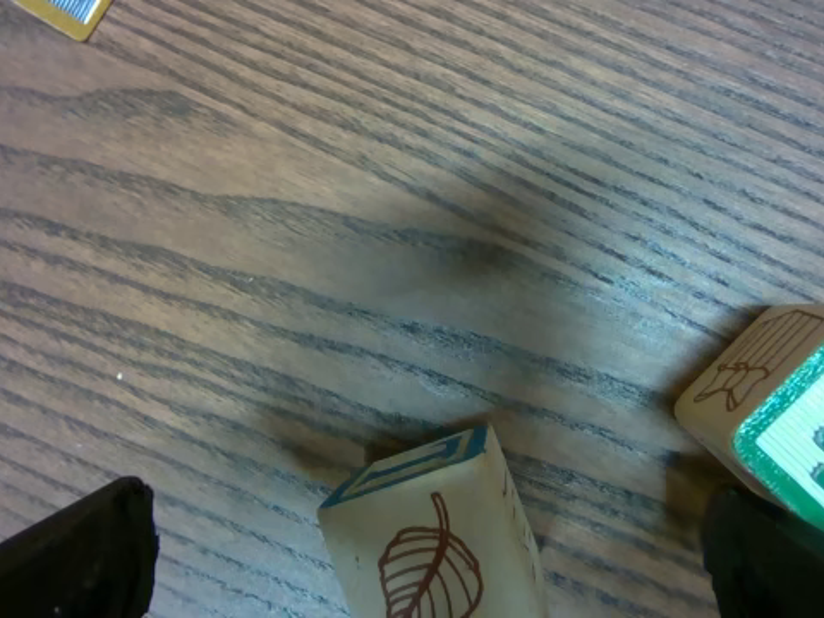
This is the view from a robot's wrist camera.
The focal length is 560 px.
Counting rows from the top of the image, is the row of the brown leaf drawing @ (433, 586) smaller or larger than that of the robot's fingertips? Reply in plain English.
The row number is larger for the brown leaf drawing @ (433, 586).

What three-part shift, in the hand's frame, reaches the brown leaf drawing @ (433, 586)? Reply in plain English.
0.1 cm left, 0.5 cm down and 1.1 cm back to reach the brown leaf drawing @ (433, 586).

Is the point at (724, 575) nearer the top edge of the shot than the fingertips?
No.

